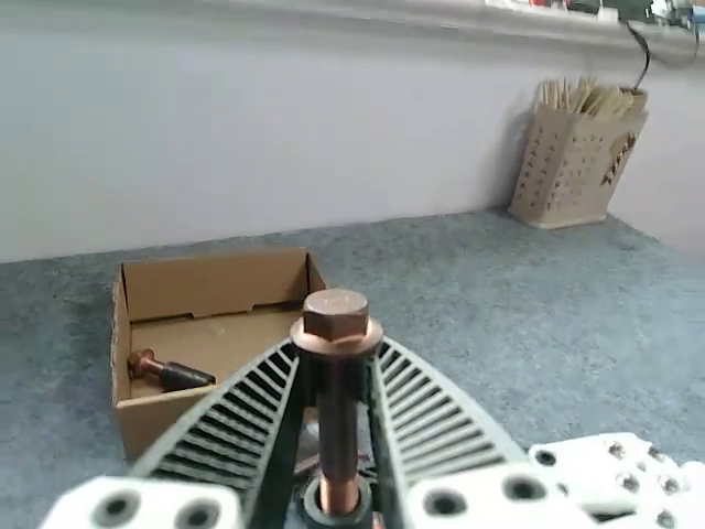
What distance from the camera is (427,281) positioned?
1.728ft

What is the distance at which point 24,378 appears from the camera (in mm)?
344

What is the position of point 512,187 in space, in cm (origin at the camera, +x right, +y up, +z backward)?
(23.3, 11.1, -72.6)

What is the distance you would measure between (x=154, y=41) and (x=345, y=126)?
207 mm

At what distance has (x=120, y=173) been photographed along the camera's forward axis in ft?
1.535

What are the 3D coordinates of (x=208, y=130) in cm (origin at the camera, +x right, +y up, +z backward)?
(-14.0, 13.0, -48.5)

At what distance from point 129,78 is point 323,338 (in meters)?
0.408

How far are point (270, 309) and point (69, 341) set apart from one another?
156 mm

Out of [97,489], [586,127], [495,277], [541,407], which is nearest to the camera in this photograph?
[97,489]

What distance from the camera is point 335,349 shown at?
113 millimetres

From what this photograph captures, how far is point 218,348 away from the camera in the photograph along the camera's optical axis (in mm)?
390

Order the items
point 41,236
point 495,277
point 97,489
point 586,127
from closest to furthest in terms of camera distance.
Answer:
point 97,489
point 41,236
point 495,277
point 586,127

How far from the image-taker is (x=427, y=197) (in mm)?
660

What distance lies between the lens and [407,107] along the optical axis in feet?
1.887

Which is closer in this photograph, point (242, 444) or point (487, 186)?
point (242, 444)

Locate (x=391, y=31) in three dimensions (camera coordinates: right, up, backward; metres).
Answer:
(0.041, 0.243, -0.520)

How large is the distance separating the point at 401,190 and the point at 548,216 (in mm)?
210

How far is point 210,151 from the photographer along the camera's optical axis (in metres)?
0.496

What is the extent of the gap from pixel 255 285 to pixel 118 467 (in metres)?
0.176

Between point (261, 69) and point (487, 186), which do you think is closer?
point (261, 69)

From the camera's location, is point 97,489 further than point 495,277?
No

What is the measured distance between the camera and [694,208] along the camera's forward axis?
93.9 centimetres

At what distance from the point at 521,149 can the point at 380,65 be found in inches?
10.48
